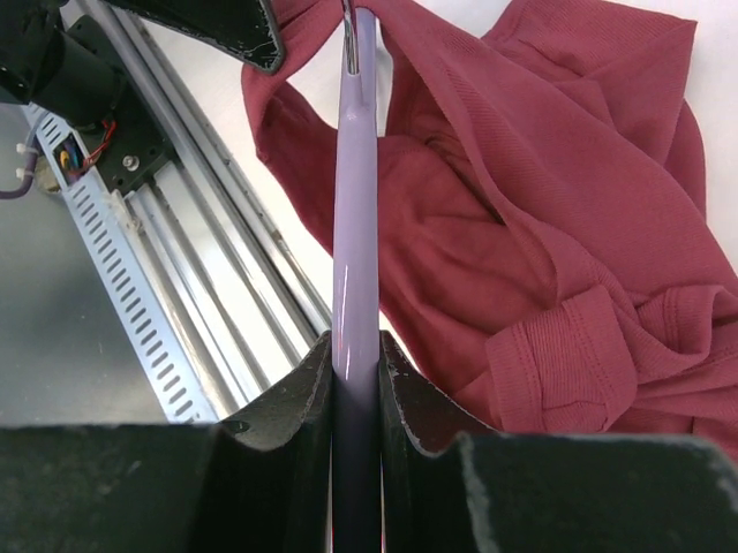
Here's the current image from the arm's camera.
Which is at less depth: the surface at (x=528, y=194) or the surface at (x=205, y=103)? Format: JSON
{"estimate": "surface at (x=528, y=194)"}

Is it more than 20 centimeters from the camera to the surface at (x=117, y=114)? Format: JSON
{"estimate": true}

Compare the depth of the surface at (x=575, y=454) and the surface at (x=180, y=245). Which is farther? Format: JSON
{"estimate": "surface at (x=180, y=245)"}

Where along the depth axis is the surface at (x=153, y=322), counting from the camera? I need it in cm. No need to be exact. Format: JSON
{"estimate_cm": 36}

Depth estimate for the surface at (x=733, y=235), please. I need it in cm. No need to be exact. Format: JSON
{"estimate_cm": 24}

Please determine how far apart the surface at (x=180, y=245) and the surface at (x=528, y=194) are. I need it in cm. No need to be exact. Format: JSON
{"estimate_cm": 27}

